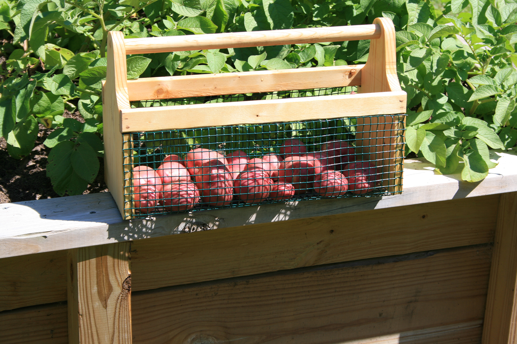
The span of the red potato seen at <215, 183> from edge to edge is 55mm.
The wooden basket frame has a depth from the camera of 897mm.
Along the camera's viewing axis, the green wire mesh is 916mm out.
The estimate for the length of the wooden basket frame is 469mm.
